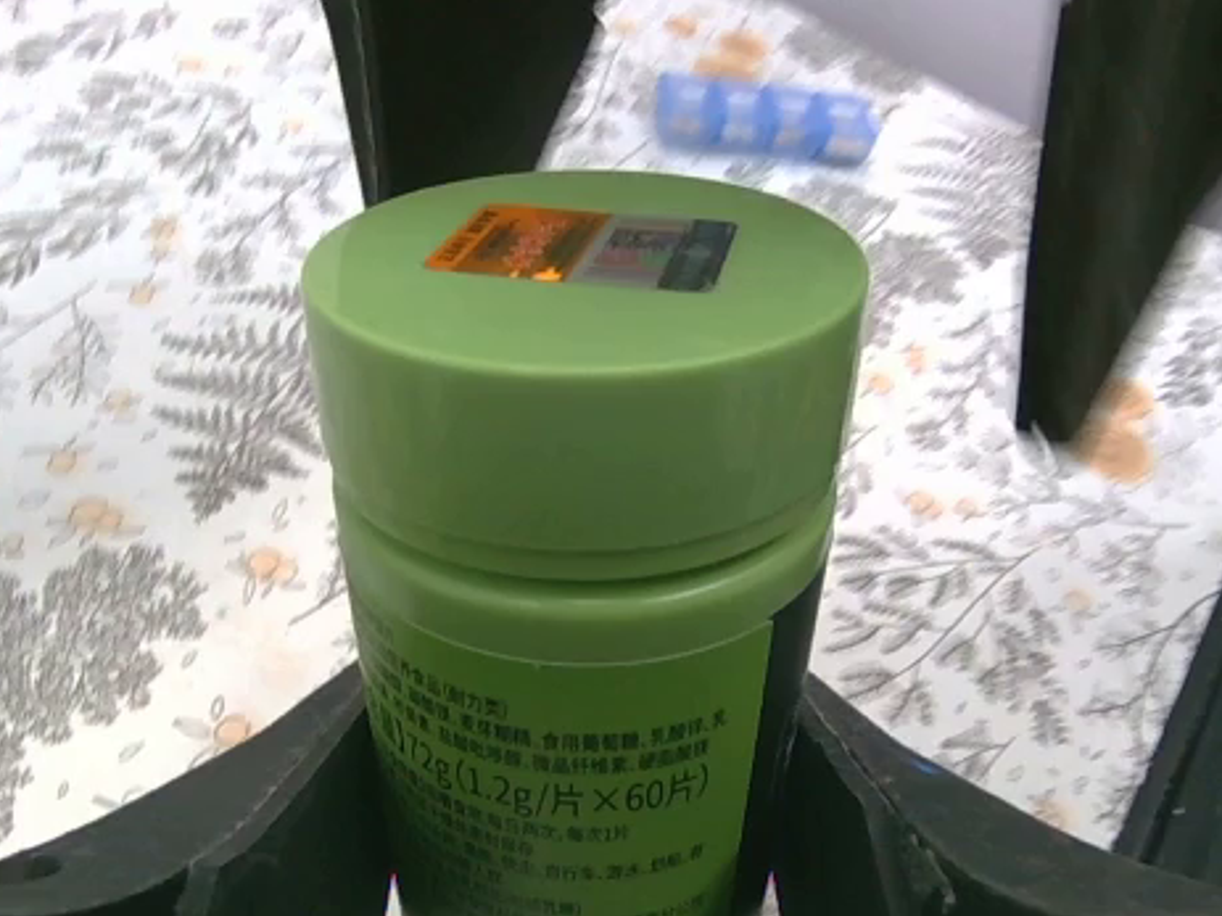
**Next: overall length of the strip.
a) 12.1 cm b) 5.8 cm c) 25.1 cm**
a

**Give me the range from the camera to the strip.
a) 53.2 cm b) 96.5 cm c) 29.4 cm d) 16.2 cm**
a

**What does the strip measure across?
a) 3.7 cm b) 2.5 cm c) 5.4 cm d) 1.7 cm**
a

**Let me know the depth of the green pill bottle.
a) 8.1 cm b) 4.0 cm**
a

